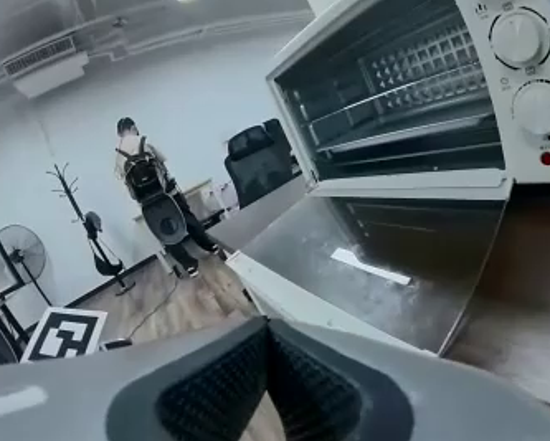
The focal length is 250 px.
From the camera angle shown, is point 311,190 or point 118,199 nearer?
point 311,190

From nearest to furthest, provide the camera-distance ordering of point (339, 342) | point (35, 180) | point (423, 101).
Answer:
point (339, 342) < point (423, 101) < point (35, 180)

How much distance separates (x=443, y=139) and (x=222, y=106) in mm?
3829

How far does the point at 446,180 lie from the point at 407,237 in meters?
0.091

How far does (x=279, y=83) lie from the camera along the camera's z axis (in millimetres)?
405

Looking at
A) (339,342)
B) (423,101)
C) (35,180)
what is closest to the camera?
(339,342)

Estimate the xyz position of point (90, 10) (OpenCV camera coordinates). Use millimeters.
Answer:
(-2343, -2604, 2056)

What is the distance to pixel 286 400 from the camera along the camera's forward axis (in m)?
0.094

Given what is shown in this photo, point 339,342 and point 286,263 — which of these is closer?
point 339,342

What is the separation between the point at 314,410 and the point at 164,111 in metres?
3.902

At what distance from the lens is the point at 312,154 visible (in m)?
0.453

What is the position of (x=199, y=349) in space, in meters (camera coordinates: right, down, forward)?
(-0.026, 0.046, 0.081)

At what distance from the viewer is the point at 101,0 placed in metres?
2.104

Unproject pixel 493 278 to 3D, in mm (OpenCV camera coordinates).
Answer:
(156, 44, 146)

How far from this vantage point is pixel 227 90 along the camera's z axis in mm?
3562

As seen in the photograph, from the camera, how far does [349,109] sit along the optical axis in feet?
1.589

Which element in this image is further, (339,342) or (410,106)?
(410,106)

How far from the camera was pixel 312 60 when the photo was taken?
342 mm

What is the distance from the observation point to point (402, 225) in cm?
25.8

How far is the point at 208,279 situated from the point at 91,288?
2.106m

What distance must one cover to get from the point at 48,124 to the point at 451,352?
4.294m

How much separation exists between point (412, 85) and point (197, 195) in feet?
9.404

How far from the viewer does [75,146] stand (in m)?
2.784
